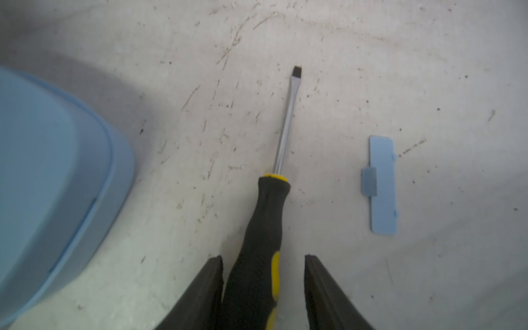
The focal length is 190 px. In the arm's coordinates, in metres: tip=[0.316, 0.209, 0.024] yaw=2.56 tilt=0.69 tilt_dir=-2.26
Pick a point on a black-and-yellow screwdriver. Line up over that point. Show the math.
Black-and-yellow screwdriver: pixel (252, 286)
Spot straight below the gripper: (261, 266)
Gap right in the picture ~ -0.006 m
Gap up in the picture ~ -0.004 m
Picture right, in the arm's axes = (cos(yaw), sin(yaw)) = (cos(2.56), sin(2.56)) = (-0.836, 0.549)
Picture up, in the arm's axes = (-sin(yaw), cos(yaw)) = (-0.549, -0.836)
Move = gap right * picture right + gap up * picture up = -0.006 * (-0.836, 0.549) + (-0.004) * (-0.549, -0.836) = (0.007, 0.000) m
New position = tip + move = (0.316, 0.209) + (0.007, 0.000) = (0.323, 0.209) m
Length of the move = sqrt(0.007**2 + 0.000**2) = 0.007 m
Lined up to begin with (within 0.02 m)? 0.007 < 0.02, so yes
